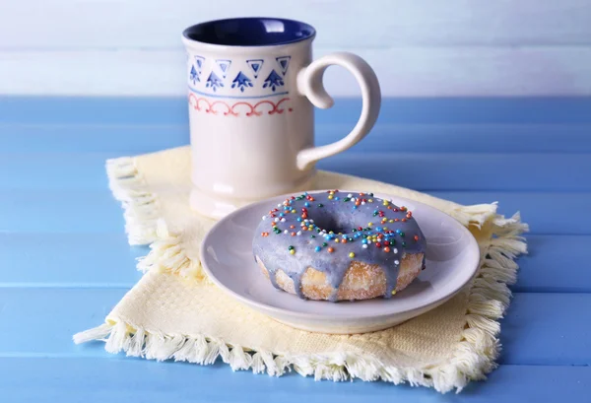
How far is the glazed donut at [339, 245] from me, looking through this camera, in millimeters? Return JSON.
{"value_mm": 636}

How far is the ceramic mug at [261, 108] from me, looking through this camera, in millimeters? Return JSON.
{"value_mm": 747}

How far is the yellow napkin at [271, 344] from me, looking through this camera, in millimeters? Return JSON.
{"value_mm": 630}

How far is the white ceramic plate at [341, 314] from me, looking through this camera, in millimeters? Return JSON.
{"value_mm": 618}

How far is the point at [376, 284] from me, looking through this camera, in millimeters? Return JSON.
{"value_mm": 637}

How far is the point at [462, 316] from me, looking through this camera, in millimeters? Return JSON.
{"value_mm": 652}

